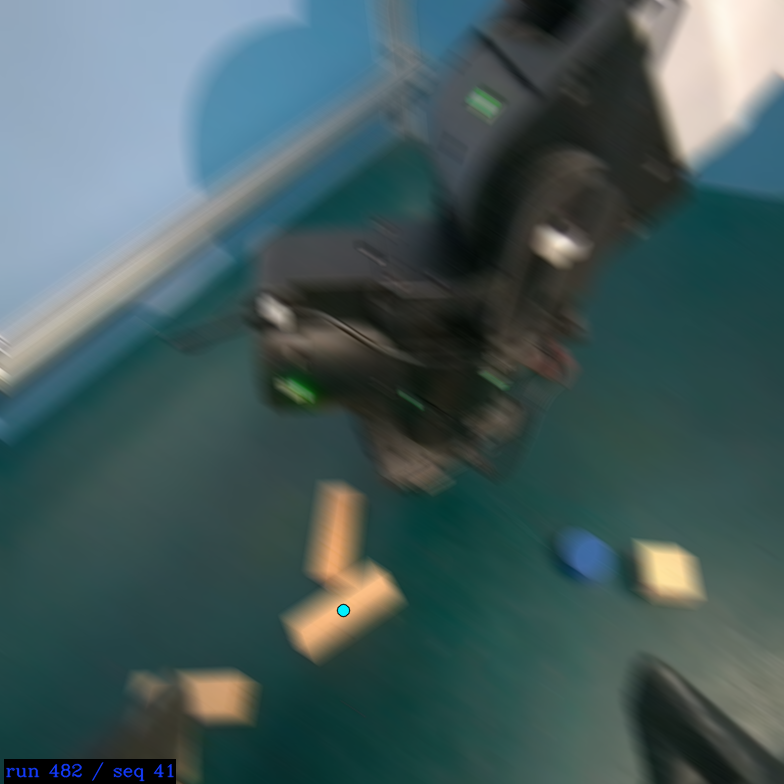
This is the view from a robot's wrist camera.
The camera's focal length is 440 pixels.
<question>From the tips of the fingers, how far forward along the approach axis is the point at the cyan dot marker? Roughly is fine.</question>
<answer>Approximately 17 cm.</answer>
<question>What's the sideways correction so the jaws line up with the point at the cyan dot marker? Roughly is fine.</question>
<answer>Left: 4 cm.</answer>
